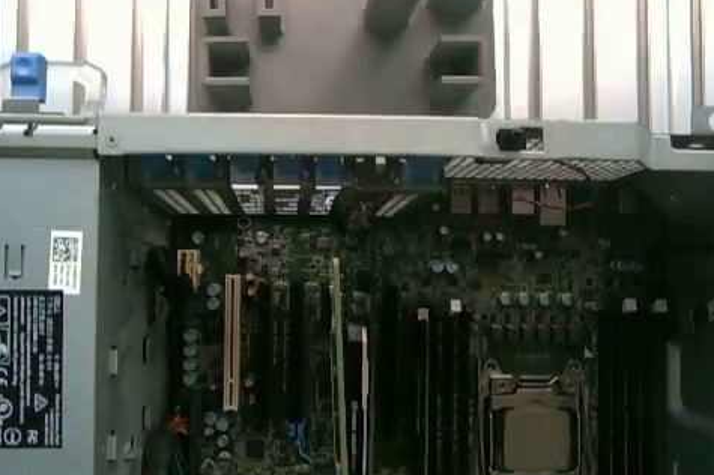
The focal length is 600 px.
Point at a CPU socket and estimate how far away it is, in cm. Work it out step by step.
Pixel: (535, 453)
Edges: (480, 437), (589, 437)
Size in pixels = 589 - 480 = 109 px
Physical size ≈ 7.4 cm
Distance from the camera = focal length × physical size / size in pixels = 600 × 7.4 / 109 = 40.7 cm
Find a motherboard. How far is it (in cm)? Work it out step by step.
Pixel: (487, 393)
Edges: (173, 389), (660, 396)
Size in pixels = √((660 - 173)² + (396 - 389)²) = 487 px
Physical size ≈ 32.1 cm
Distance from the camera = focal length × physical size / size in pixels = 600 × 32.1 / 487 = 39.5 cm
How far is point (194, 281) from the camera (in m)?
0.371
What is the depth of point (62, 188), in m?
0.242
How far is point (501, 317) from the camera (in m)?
0.393
